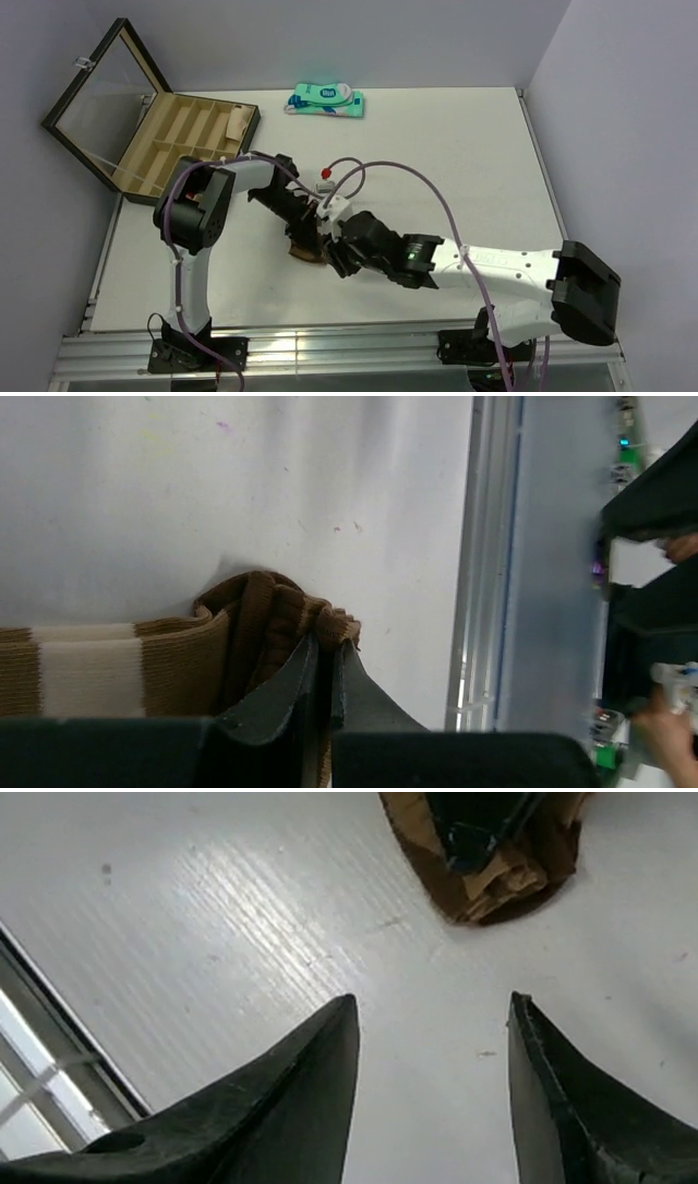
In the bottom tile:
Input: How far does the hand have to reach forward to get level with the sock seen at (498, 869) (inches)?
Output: around 3.1 in
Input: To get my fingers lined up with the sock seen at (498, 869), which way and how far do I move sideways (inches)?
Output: right by 0.7 in
